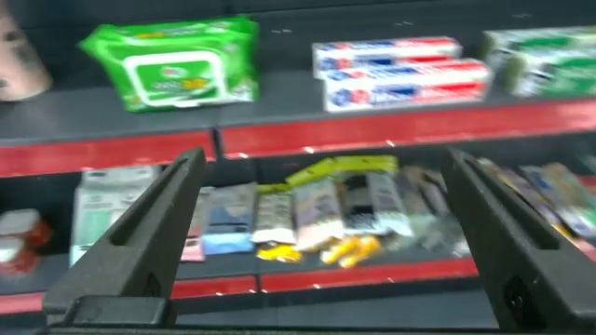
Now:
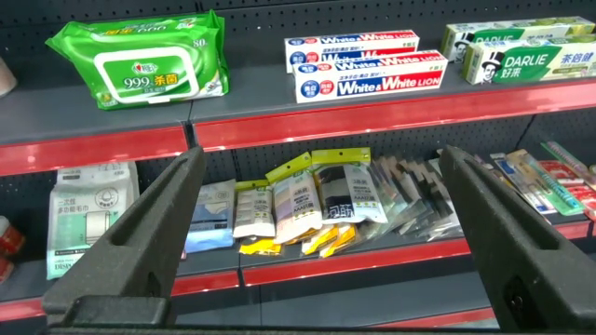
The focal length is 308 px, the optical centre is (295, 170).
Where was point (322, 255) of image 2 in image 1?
[343, 265]
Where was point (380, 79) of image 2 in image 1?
[416, 89]
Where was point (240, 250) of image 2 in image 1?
[259, 255]
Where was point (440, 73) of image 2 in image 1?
[480, 84]
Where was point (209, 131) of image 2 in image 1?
[235, 137]
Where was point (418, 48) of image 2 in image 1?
[454, 56]
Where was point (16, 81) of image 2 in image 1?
[52, 81]
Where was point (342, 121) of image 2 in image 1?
[372, 132]
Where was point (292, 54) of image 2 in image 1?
[322, 60]
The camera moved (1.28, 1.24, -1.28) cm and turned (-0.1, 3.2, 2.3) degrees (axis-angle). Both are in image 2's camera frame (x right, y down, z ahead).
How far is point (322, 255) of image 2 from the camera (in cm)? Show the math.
In image 1: (343, 265)
Lens distortion: small
With the camera's turn undone = (343, 265) rotated by (0.1, -3.2, -2.3) degrees = (329, 262)
Parallax in x = 329 - 322 = 7 px, too small to triangulate
Depth by eye ≈ 69.9 cm
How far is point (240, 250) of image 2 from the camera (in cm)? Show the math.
In image 1: (259, 255)
Lens distortion: small
With the camera's turn undone = (259, 255) rotated by (0.1, -3.2, -2.3) degrees = (245, 257)
Parallax in y = 257 - 250 = 7 px, too small to triangulate
Depth by eye ≈ 73.4 cm
